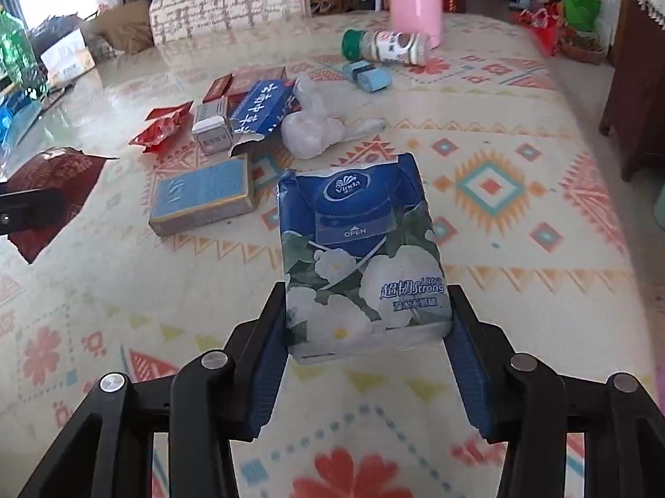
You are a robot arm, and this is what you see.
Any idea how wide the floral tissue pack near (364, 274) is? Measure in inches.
1.9 inches

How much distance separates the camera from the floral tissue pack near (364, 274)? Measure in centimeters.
10.8 centimeters

